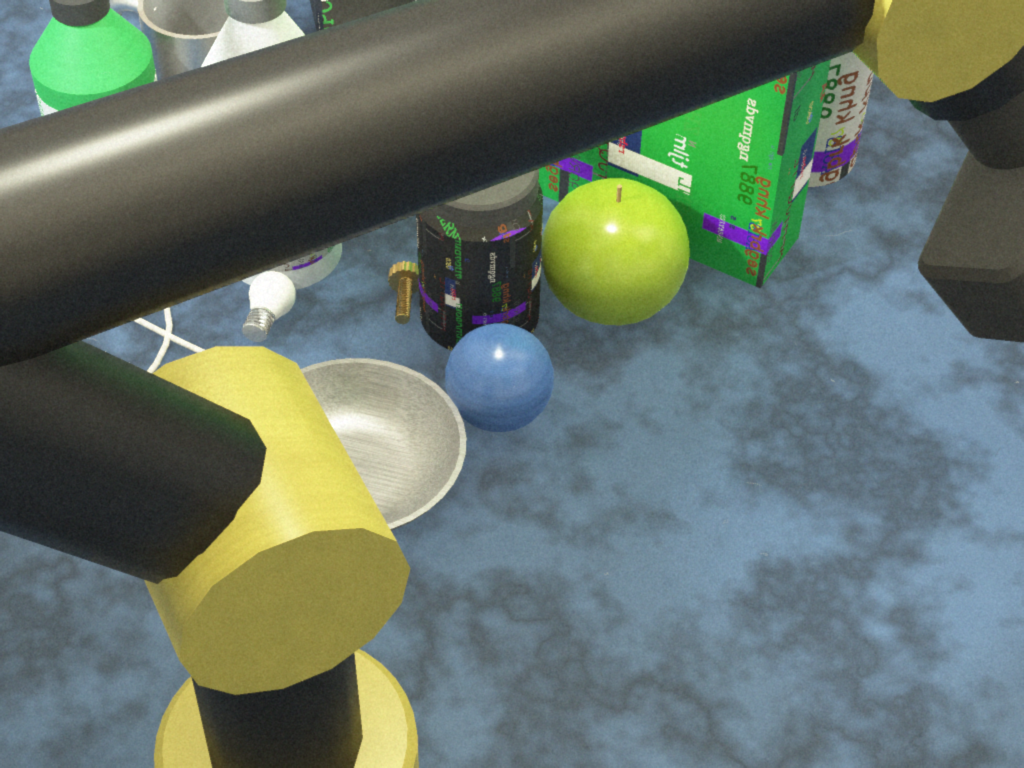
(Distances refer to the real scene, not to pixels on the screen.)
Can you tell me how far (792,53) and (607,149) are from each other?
344 mm

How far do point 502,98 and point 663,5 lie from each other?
0.231ft

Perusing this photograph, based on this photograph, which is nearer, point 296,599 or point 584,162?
point 296,599

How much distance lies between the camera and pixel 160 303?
1.704 feet

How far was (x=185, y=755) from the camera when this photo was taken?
73.9 cm

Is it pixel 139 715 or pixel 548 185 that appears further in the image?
pixel 548 185

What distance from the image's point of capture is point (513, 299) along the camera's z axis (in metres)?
0.907

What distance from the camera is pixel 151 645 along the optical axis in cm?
81.6

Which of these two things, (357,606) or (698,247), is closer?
(357,606)

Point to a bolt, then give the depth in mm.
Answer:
[404,288], 953 mm

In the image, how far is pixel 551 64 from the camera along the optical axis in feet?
1.854

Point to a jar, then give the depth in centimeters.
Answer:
(481, 260), 87.8 centimeters

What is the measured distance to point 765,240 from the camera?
94.7 cm

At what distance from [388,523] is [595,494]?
0.105m

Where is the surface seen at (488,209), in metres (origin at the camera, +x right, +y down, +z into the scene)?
(-0.011, -0.084, 0.857)

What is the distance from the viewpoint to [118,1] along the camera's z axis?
1008 millimetres

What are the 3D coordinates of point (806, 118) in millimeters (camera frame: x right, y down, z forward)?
(151, -136, 913)

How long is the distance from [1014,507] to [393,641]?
313 millimetres

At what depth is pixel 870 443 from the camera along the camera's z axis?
90.2 cm
